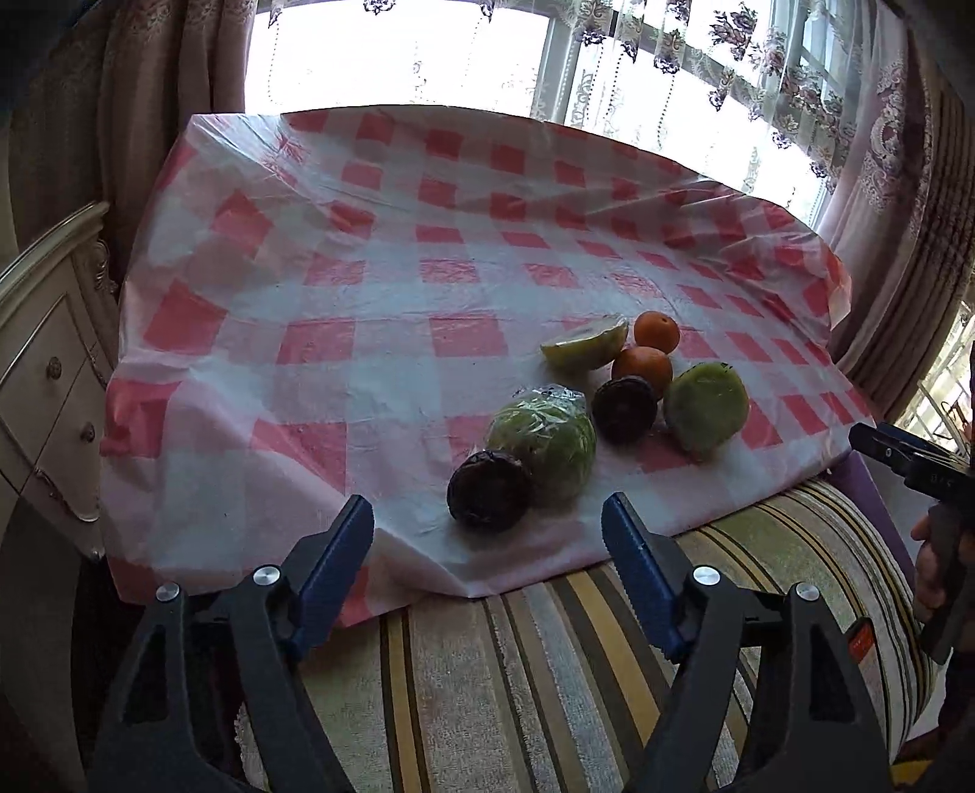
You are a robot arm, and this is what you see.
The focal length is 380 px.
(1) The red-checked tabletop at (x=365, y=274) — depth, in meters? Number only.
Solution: 0.331
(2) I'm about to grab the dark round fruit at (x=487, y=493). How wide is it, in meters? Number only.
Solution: 0.037
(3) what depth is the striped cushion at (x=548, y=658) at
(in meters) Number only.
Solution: 0.125
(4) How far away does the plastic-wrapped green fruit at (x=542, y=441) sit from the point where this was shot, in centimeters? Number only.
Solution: 17.8
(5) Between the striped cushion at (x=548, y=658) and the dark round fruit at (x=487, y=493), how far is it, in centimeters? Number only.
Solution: 7.8
